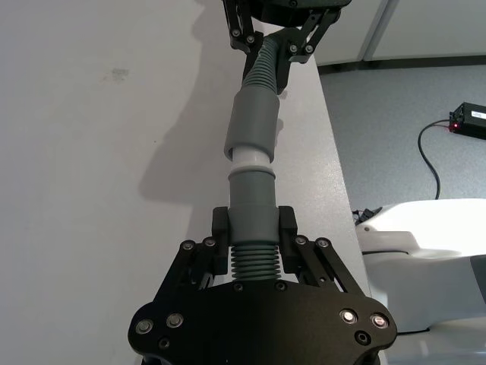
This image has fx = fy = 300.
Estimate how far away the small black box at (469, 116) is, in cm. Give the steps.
Actual span ≈ 11.3 cm
Endpoints: (465, 135), (472, 103)
Apparent span = √((472 − 465)² + (135 − 103)²) = 33 px
Depth = focal length × actual span / apparent span = 300 × 11.3 / 33 = 102.7 cm
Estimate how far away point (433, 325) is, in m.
0.499
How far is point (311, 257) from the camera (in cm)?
14.1
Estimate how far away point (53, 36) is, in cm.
33.2
